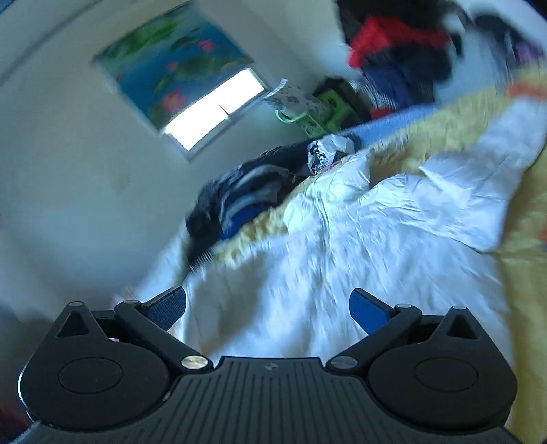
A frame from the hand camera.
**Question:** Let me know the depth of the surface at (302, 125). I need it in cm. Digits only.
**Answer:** 205

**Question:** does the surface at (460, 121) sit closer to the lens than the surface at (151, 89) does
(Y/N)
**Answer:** Y.

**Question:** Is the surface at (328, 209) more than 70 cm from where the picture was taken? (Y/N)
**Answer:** N.

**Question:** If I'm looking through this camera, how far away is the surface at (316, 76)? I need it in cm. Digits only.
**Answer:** 251

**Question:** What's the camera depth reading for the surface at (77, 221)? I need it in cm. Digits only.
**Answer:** 175

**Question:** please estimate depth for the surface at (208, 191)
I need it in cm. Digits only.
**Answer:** 117

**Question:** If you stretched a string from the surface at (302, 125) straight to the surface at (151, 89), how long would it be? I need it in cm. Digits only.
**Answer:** 142

